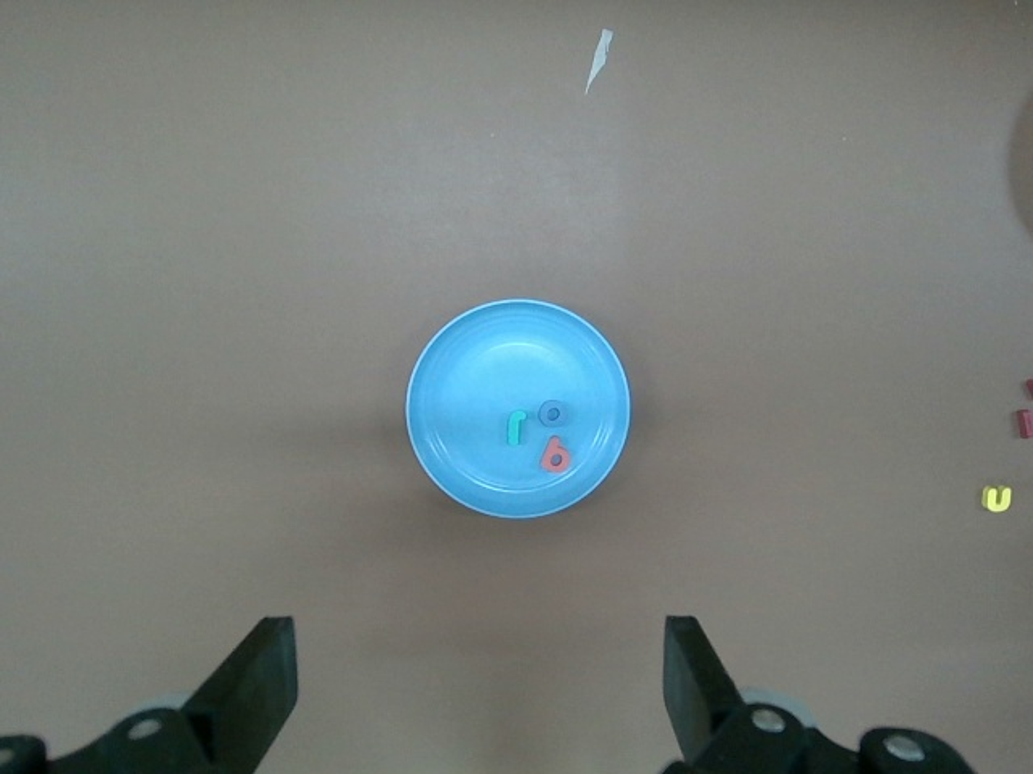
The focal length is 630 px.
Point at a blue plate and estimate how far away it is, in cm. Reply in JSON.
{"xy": [518, 402], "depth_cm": 57.1}
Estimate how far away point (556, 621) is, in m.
0.61
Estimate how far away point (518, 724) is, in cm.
62.9
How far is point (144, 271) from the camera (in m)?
0.55
